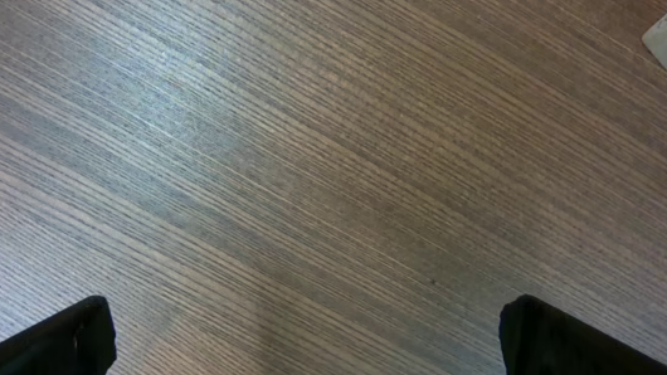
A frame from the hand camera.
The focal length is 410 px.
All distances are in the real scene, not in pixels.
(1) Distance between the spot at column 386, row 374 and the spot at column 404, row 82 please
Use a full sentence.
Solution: The spot at column 404, row 82 lies at a distance from the spot at column 386, row 374 of about 13.8 centimetres.
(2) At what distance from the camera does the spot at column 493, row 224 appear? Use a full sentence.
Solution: From the lens, the spot at column 493, row 224 is about 19.8 centimetres away.
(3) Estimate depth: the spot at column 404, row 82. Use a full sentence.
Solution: The camera depth at the spot at column 404, row 82 is 19.3 centimetres.
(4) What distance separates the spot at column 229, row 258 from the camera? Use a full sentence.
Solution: The spot at column 229, row 258 lies at roughly 18.9 centimetres from the camera.
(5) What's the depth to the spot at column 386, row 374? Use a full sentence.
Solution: The depth of the spot at column 386, row 374 is 19.6 centimetres.
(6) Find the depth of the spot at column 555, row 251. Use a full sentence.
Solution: The distance from the camera to the spot at column 555, row 251 is 20.0 centimetres.
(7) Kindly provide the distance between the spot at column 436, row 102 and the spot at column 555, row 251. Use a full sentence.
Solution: Going straight from the spot at column 436, row 102 to the spot at column 555, row 251 covers 9.1 centimetres.
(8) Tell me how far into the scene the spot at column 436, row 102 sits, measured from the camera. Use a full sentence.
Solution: The range from the camera to the spot at column 436, row 102 is 19.4 centimetres.
